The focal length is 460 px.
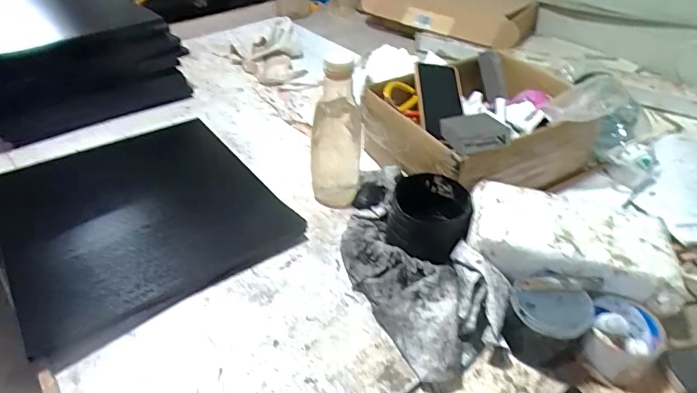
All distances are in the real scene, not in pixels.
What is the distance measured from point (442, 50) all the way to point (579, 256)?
0.784 metres

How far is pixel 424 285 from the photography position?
53.8cm

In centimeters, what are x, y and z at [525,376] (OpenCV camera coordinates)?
(20.3, 20.7, 52.4)

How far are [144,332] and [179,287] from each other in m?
0.066

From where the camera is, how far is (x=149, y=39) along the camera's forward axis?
40.95 inches

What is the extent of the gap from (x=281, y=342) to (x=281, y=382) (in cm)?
5.0

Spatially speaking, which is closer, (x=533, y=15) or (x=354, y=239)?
(x=354, y=239)

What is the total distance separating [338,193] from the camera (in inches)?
29.08

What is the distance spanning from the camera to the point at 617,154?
28.73 inches

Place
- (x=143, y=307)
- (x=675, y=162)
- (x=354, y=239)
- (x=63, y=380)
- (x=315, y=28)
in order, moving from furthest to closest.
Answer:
(x=315, y=28) → (x=675, y=162) → (x=354, y=239) → (x=143, y=307) → (x=63, y=380)

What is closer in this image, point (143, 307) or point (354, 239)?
point (143, 307)

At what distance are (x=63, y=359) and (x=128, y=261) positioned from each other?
138mm

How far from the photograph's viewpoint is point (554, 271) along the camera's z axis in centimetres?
54.2

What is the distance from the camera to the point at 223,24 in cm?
171.9

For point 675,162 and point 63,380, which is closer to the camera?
point 63,380

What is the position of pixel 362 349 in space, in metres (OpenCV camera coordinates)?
(0.017, 0.176, 0.528)

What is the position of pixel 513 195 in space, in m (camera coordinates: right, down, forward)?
(0.214, -0.001, 0.595)

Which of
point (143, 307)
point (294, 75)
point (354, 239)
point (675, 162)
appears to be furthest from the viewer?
point (294, 75)

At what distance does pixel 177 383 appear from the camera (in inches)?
19.14

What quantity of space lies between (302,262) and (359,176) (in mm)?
203

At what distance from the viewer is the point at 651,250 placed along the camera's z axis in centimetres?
53.4

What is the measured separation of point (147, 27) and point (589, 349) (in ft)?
3.453

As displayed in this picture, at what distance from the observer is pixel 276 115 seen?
1012 mm
